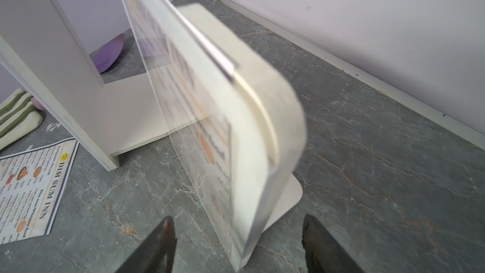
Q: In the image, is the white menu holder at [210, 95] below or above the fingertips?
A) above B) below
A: A
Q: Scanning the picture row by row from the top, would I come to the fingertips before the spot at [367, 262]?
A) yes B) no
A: A
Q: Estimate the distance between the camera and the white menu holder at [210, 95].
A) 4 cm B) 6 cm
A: B
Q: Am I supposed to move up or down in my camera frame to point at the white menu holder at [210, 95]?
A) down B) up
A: B
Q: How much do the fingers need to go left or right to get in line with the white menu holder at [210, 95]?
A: 1 cm to the left
